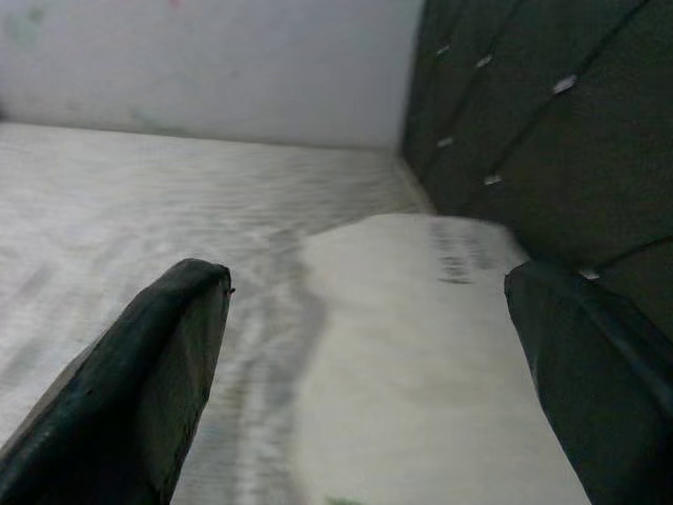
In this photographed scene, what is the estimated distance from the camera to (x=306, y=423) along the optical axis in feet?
1.235

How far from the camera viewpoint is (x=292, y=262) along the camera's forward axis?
2.553 ft

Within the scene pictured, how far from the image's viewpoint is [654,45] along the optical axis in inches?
16.04

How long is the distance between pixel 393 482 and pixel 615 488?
0.260 m

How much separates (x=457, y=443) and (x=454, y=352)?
81mm

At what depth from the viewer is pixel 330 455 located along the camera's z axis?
1.093 feet

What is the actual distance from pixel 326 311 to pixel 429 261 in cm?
13.1

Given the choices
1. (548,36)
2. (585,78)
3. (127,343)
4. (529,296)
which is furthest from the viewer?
(548,36)

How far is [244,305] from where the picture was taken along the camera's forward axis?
0.663 m

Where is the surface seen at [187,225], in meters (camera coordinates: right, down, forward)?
(-0.297, -0.044, 0.860)

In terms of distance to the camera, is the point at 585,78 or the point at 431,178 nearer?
the point at 585,78

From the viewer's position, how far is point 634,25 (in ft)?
1.417

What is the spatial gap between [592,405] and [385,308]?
36.4 cm

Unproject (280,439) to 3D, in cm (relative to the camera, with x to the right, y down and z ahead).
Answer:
(-6.2, 21.2, 47.4)

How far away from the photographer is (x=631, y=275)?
416mm

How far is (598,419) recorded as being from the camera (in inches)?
2.81

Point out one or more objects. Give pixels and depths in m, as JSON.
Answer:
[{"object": "pillow", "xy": [422, 347], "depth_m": 0.380}]

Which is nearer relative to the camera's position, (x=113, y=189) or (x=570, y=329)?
(x=570, y=329)
